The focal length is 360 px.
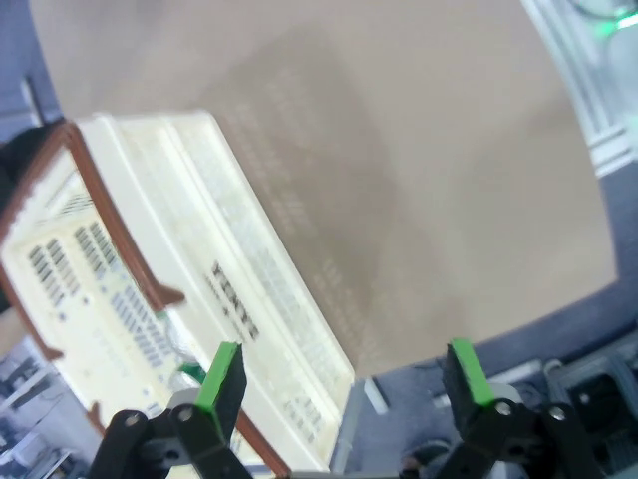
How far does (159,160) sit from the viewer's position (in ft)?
0.929

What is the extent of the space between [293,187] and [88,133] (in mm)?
225

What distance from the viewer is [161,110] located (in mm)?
400

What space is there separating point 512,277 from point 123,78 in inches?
21.40

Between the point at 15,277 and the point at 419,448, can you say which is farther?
the point at 419,448

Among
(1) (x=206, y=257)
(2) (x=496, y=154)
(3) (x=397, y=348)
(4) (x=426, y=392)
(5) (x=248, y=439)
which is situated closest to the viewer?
(5) (x=248, y=439)

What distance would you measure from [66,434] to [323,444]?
13.539 feet

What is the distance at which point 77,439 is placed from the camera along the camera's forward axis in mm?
2762

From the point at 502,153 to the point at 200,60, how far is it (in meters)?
0.346

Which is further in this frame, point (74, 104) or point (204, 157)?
point (74, 104)

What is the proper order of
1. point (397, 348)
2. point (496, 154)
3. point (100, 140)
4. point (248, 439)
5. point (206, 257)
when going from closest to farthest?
point (100, 140), point (248, 439), point (206, 257), point (496, 154), point (397, 348)

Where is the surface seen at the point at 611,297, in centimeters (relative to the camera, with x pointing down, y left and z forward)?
(21.4, -119.9, 111.8)

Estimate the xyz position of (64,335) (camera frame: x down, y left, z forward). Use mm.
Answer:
(108, 305, 350)

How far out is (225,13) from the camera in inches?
13.40

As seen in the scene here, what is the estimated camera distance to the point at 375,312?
0.417 meters

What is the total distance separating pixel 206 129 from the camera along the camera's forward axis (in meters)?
0.367

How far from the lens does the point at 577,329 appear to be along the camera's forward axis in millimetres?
1201

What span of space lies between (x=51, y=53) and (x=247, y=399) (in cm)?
59.8

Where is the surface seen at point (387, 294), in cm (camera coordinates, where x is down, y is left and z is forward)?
(5.6, -7.9, 40.6)

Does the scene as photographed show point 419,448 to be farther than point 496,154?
Yes

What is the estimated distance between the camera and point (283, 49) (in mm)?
342

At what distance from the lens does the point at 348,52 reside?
32.8cm

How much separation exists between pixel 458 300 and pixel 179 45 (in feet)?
1.456
